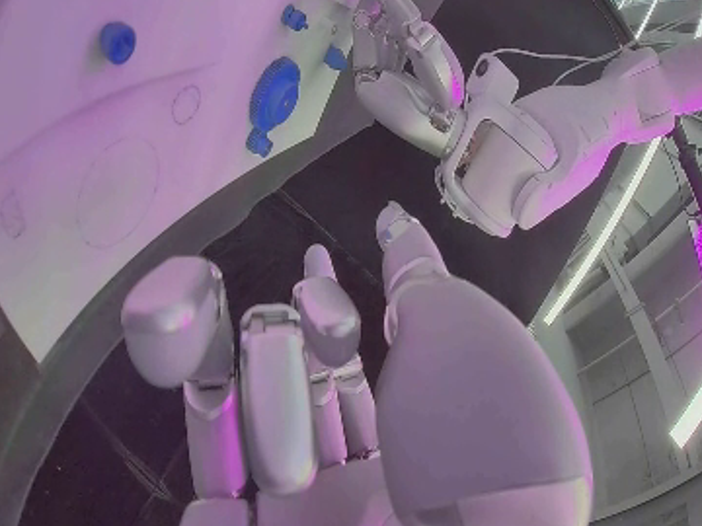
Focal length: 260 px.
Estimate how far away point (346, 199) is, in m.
1.010
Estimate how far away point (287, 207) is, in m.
0.896
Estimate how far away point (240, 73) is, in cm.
15.4
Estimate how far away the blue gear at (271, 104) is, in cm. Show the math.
Real size ≈ 7.7 cm
Edges: (250, 146), (293, 61)
Apparent size = √((293 − 250)² + (146 − 61)²) = 95 px
Depth = focal length × real size ÷ apparent size = 260 × 7.7 ÷ 95 = 21.1 cm
